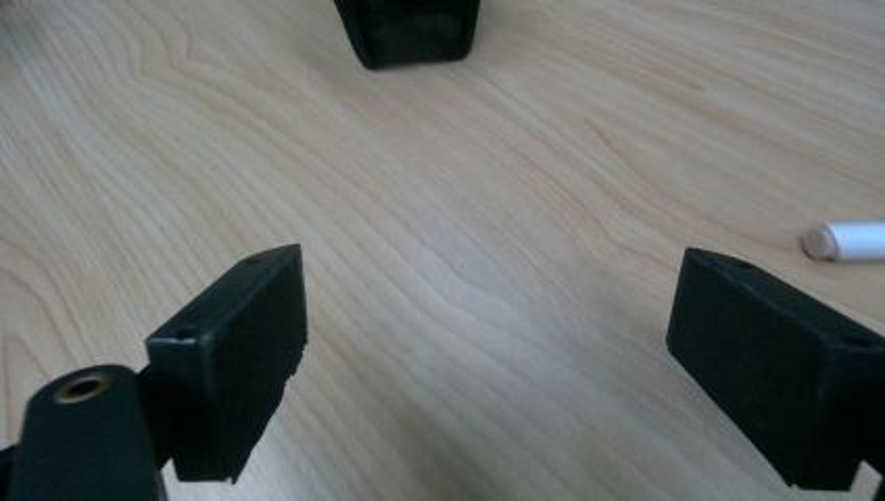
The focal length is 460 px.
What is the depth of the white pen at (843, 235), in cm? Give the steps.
Real size: about 1.3 cm
Edge pixels: (843, 222), (843, 259)
Size in the image = 259 - 222 = 37 px
Depth = focal length * real size / size in the image = 460 * 1.3 / 37 = 16.2 cm
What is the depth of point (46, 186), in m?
0.195
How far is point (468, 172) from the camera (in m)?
0.189
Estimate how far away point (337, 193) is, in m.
0.185
